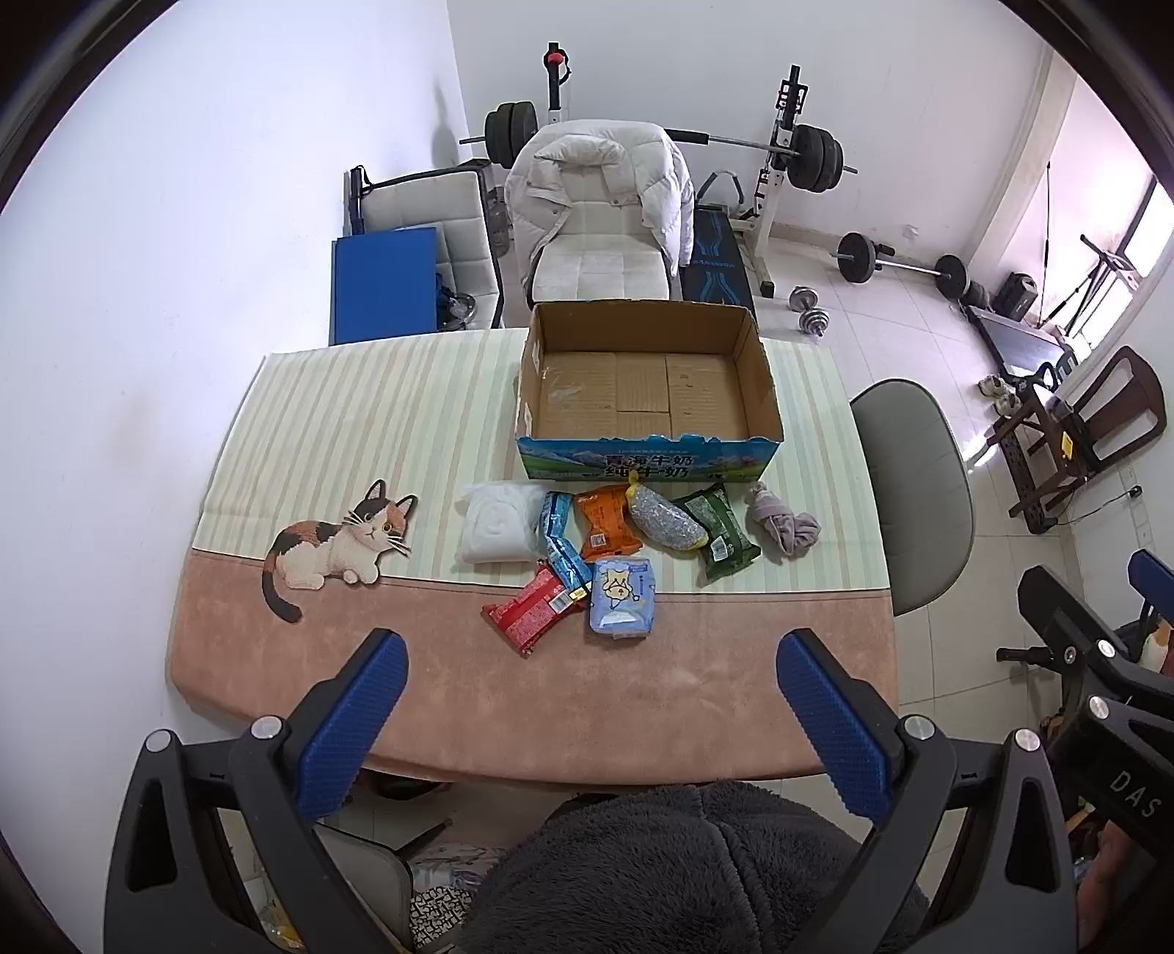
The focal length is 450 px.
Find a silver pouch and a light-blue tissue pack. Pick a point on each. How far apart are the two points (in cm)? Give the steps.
Silver pouch: at (665, 516), depth ~ 54.1 cm
Light-blue tissue pack: at (622, 595), depth ~ 50.5 cm
Gap in the image plane ~ 10.4 cm
Depth gap = 54.1 - 50.5 = 3.6 cm
Straight-line distance = sqrt(gap in the image plane**2 + depth gap**2) = sqrt(10.4**2 + 3.6**2) = 11.0 cm
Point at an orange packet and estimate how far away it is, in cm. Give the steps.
Position in the image: (606, 522)
Opposite edges: (600, 489), (613, 555)
Size in pixels = sqrt((613 - 600)**2 + (555 - 489)**2) = 67 px
Physical size ~ 8.4 cm
Distance from the camera = focal length * physical size / size in pixels = 450 * 8.4 / 67 = 56.4 cm
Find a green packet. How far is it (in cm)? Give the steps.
Position in the image: (720, 531)
Opposite edges: (703, 490), (737, 572)
Size in pixels = sqrt((737 - 703)**2 + (572 - 490)**2) = 89 px
Physical size ~ 11.3 cm
Distance from the camera = focal length * physical size / size in pixels = 450 * 11.3 / 89 = 57.1 cm
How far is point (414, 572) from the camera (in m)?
0.538
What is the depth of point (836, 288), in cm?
193.0
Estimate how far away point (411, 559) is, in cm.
54.6
